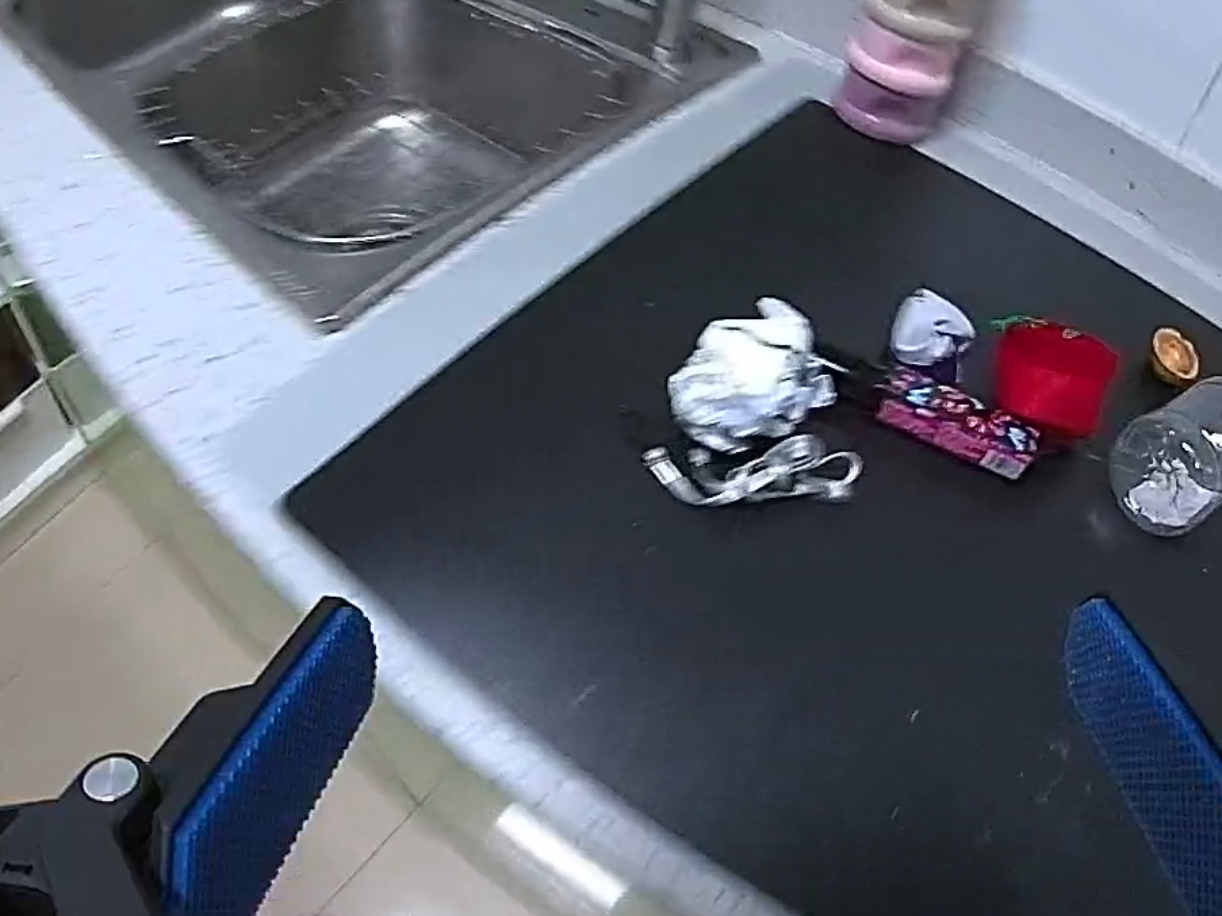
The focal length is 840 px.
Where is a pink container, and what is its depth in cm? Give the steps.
Position in the image: (884, 114)
Edges: (837, 95), (936, 123)
Span in pixels = √((936 − 837)² + (123 − 95)²) = 103 px
Physical span ≈ 7.2 cm
Depth = focal length × physical span / span in pixels = 840 × 7.2 / 103 = 58.7 cm
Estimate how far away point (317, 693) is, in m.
0.090
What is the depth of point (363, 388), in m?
0.343
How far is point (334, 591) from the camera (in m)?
0.279
